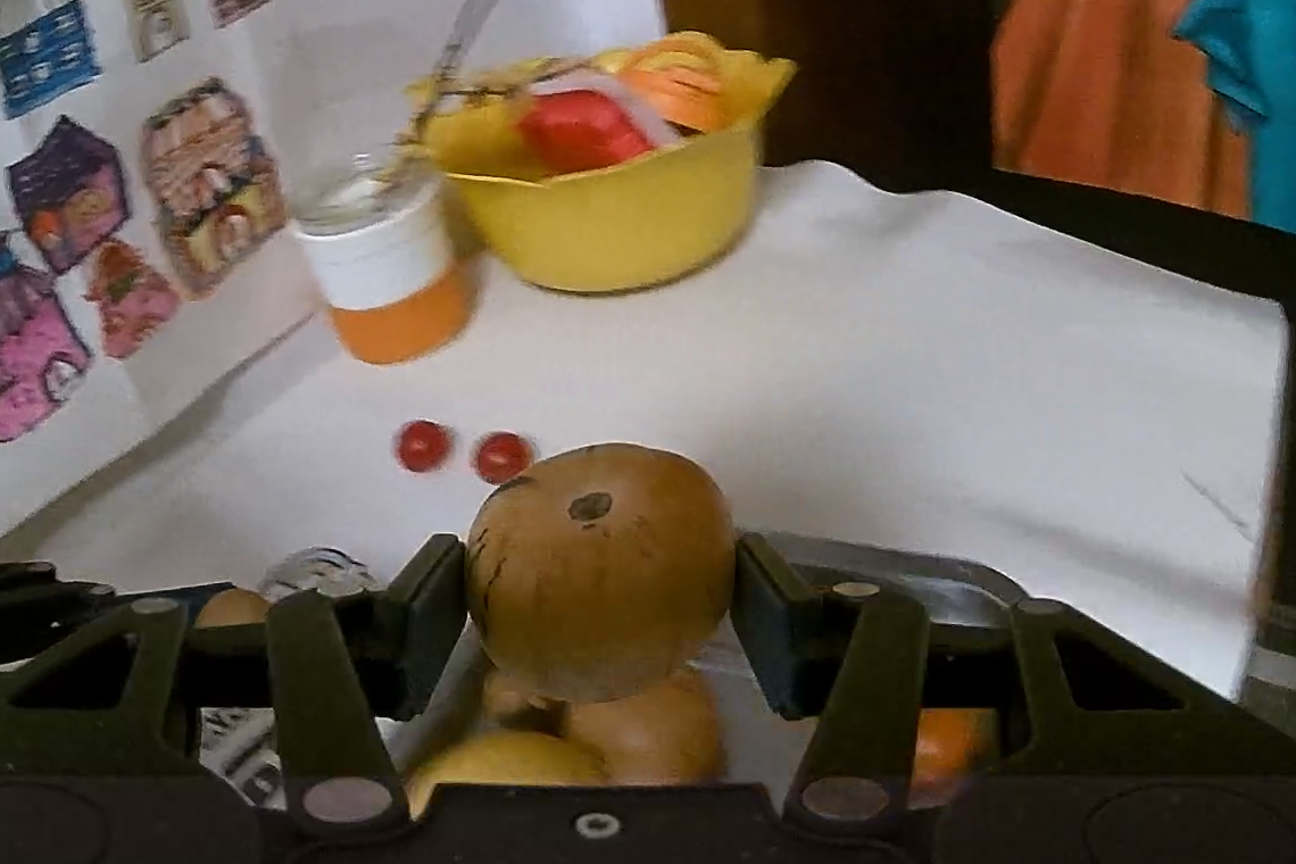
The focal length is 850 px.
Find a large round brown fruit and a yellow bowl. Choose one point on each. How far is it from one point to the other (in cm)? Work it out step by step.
Large round brown fruit: pixel (598, 554), depth ≈ 12.7 cm
Yellow bowl: pixel (648, 221), depth ≈ 43.5 cm
Difference in the image plane ≈ 10.1 cm
Depth difference = 43.5 − 12.7 = 30.8 cm
Straight-line distance = √(difference in the image plane² + depth difference²) = √(10.1² + 30.8²) = 32.4 cm
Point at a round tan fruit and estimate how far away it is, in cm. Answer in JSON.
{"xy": [504, 759], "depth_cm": 21.4}
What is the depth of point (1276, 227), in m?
0.546
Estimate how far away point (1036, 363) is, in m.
0.372
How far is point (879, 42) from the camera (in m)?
0.670
